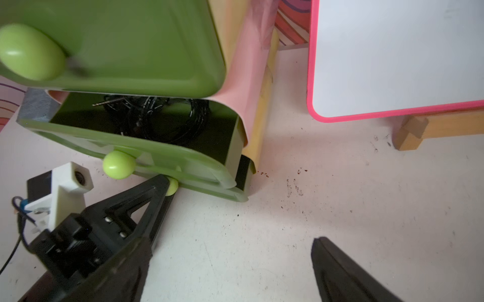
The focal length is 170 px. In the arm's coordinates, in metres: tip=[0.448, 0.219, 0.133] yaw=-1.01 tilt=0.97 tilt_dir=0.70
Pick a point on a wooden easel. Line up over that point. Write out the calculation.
Wooden easel: pixel (414, 127)
Spot straight below the gripper: (255, 248)
Offset right in the picture ≈ 0.169 m
Offset up in the picture ≈ 0.100 m
Picture right, in the arm's axes = (cos(yaw), sin(yaw)) = (cos(-1.01), sin(-1.01)) = (0.532, -0.847)
Picture up, in the arm's axes = (-sin(yaw), cos(yaw)) = (0.847, 0.532)
Move = offset right × picture right + offset up × picture up = 0.169 × (0.532, -0.847) + 0.100 × (0.847, 0.532) = (0.175, -0.090) m
New position = tip + move = (0.448, 0.219) + (0.175, -0.090) = (0.623, 0.129) m
Distance to move = √(0.175² + (-0.090)²) = 0.197 m
Lined up before moving (within 0.02 m)? 0.197 ≥ 0.02, so no
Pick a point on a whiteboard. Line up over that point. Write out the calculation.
Whiteboard: pixel (397, 54)
Spot straight below the gripper: (255, 248)
Offset right in the picture ≈ 0.141 m
Offset up in the picture ≈ 0.138 m
Picture right, in the arm's axes = (cos(yaw), sin(yaw)) = (cos(-1.01), sin(-1.01)) = (0.532, -0.847)
Picture up, in the arm's axes = (-sin(yaw), cos(yaw)) = (0.847, 0.532)
Move = offset right × picture right + offset up × picture up = 0.141 × (0.532, -0.847) + 0.138 × (0.847, 0.532) = (0.192, -0.046) m
New position = tip + move = (0.448, 0.219) + (0.192, -0.046) = (0.640, 0.173) m
Distance to move = √(0.192² + (-0.046)²) = 0.197 m
Lined up before moving (within 0.02 m)? 0.197 ≥ 0.02, so no
